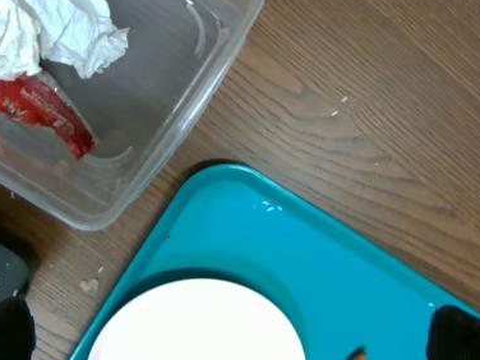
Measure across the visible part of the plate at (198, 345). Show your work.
True size ≈ 17.1 cm
Opposite edges: (96, 340), (299, 340)
Size in pixels = 299 - 96 = 203 px
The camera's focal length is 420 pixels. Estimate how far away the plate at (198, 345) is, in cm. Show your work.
Distance from the camera = focal length * true size / size in pixels = 420 * 17.1 / 203 = 35.4 cm
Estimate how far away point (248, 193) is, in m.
0.355
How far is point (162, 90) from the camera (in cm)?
33.6
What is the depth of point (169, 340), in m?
0.357
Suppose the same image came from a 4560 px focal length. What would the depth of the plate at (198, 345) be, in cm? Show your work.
Distance from the camera = focal length * true size / size in pixels = 4560 * 17.1 / 203 = 384.1 cm
